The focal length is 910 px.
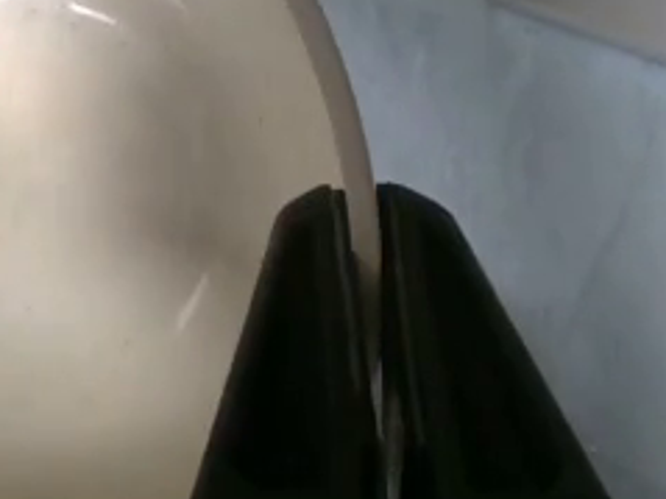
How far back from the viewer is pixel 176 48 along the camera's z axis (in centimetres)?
16.6

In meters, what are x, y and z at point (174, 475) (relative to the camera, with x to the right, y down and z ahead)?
(-0.030, 0.043, 0.172)

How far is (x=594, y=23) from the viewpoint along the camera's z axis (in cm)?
53.6

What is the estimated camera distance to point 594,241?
0.65 m

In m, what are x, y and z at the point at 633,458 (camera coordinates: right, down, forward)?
(0.207, 0.144, 0.637)

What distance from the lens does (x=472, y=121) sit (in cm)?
66.5

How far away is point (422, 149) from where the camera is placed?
0.67 m

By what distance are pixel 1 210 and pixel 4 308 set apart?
0.067ft

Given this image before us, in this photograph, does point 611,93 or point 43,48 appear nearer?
point 43,48

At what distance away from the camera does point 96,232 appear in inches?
7.15

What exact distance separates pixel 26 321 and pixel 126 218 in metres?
0.03

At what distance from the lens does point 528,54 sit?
2.169ft

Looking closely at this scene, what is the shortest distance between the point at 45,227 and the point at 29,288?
0.01 metres

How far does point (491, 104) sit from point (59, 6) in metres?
0.52

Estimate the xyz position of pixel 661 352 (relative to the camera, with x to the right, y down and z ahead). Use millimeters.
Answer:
(226, 71, 635)

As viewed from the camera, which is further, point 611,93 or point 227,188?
point 611,93

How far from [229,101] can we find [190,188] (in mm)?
21

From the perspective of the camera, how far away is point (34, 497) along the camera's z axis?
0.586 ft

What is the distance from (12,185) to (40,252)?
1.5cm

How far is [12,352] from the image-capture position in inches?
7.37
